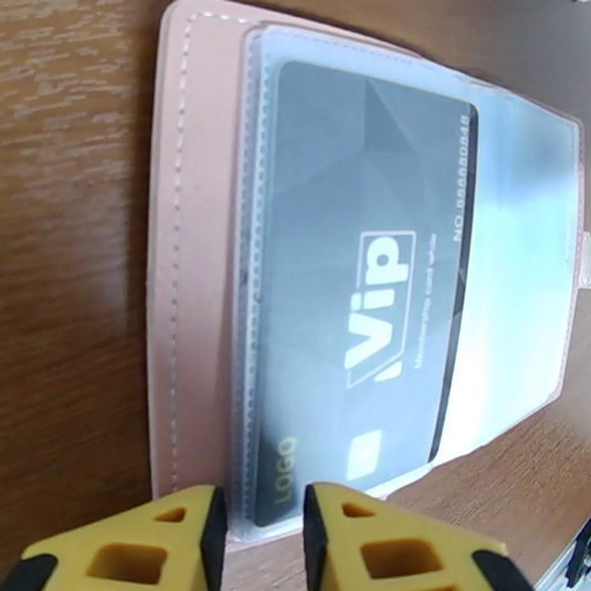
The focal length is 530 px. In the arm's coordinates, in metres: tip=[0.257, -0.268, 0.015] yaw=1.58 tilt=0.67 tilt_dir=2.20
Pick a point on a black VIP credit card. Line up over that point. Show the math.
Black VIP credit card: at (363, 196)
Spot straight below the gripper: (258, 473)
Offset right in the picture ≈ 0.019 m
Offset up in the picture ≈ 0.055 m
Picture right, in the arm's axes = (cos(yaw), sin(yaw)) = (cos(1.58), sin(1.58)) = (-0.009, 1.000)
Picture up, in the arm's axes = (-sin(yaw), cos(yaw)) = (-1.000, -0.009)
Move = offset right × picture right + offset up × picture up = 0.019 × (-0.009, 1.000) + 0.055 × (-1.000, -0.009) = (-0.055, 0.019) m
New position = tip + move = (0.257, -0.268) + (-0.055, 0.019) = (0.202, -0.249) m
Length of the move = √((-0.055)² + 0.019²) = 0.058 m
Lined up before the move (within 0.02 m)? 0.058 ≥ 0.02, so no
